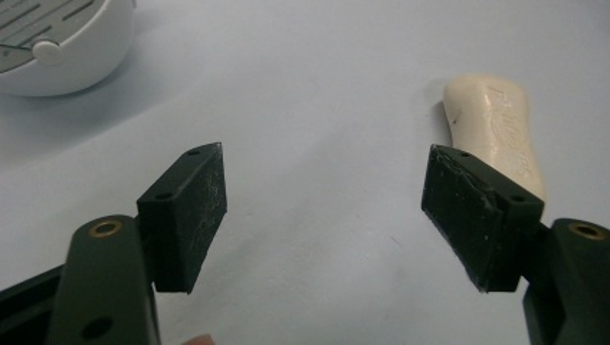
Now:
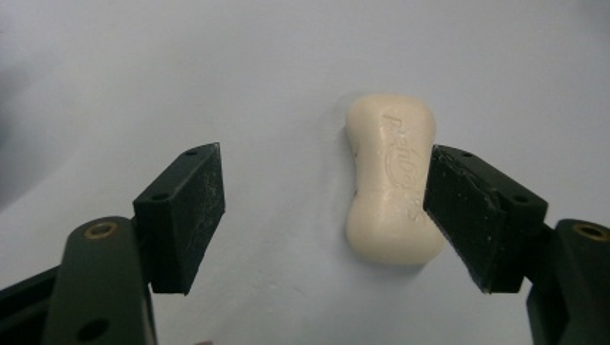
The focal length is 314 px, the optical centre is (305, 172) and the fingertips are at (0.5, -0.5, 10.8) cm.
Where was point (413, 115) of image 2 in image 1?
[513, 91]
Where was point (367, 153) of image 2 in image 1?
[471, 116]
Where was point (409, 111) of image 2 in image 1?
[509, 87]
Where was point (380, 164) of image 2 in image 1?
[486, 125]
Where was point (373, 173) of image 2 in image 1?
[478, 133]
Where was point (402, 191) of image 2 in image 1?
[509, 150]
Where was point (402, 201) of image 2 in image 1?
[510, 159]
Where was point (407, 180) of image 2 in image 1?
[513, 141]
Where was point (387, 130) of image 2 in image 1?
[491, 98]
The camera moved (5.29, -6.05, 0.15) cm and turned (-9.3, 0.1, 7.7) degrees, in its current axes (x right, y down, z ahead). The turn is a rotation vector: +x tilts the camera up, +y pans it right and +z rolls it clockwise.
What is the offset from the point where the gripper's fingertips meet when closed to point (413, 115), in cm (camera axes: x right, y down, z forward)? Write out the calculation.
Match in image 1: (513, 91)
Lens distortion: small
With the camera's turn undone = (513, 91) rotated by (9.3, -0.1, -7.7) degrees = (509, 4)
Parallax in y = 4 − 115 = -111 px
Pixels from centre = 4 − 172 = -168 px
Depth = (focal length × move down − pixels from centre × move ahead) ÷ parallax = (314 × (-6.05) − (-168) × 0.15) ÷ (-111) = (-1899.7 − (-25.2)) ÷ (-111) = -1874.5 ÷ (-111) = 16.9 cm
Right of the camera = (x − centre x) × depth ÷ focal length = (413 − 305) × 16.9 ÷ 314 = 5.8 cm
Down from the camera = (y − centre y) × depth ÷ focal length = (115 − 172) × 16.9 ÷ 314 = -3.1 cm
From the fingertips = (right, down, depth) − fingertips = (5.8, -3.1, 16.9) − (0.5, -0.5, 10.8) = (5.3, -2.6, 6.1) cm
Between the fingers? no
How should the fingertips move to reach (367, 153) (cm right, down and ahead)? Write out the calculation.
Match in image 1: (471, 116)
Lens distortion: small
With the camera's turn undone = (471, 116) rotated by (9.3, -0.1, -7.7) degrees = (466, 38)
Parallax in y = 38 − 153 = -115 px
Pixels from centre = 38 − 172 = -134 px
Depth = (focal length × move down − pixels from centre × move ahead) ÷ parallax = (314 × (-6.05) − (-134) × 0.15) ÷ (-115) = (-1899.7 − (-20.1)) ÷ (-115) = -1879.6 ÷ (-115) = 16.3 cm
Right of the camera = (x − centre x) × depth ÷ focal length = (367 − 305) × 16.3 ÷ 314 = 3.2 cm
Down from the camera = (y − centre y) × depth ÷ focal length = (153 − 172) × 16.3 ÷ 314 = -1.0 cm
From the fingertips = (right, down, depth) − fingertips = (3.2, -1.0, 16.3) − (0.5, -0.5, 10.8) = (2.7, -0.5, 5.5) cm
Between the fingers? no
